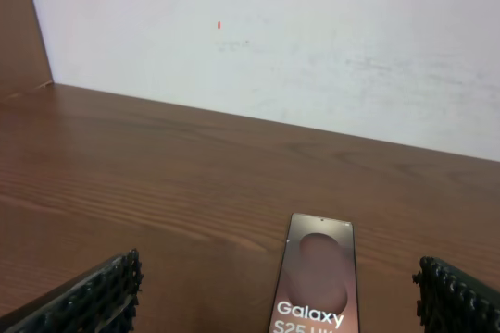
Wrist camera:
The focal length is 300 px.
Question: The phone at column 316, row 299 relative to the end effector axis, up/down, as seen from the wrist camera (centimeters)? No need to be exact.
Answer: I'd say 16 centimeters down.

Question: Does aligning the hand with the phone involve moving right? Return a boolean.
Answer: true

Question: In the direction the gripper is pointing, how far off is the phone (centimeters)? No need to be exact.
Answer: About 12 centimeters along the axis.

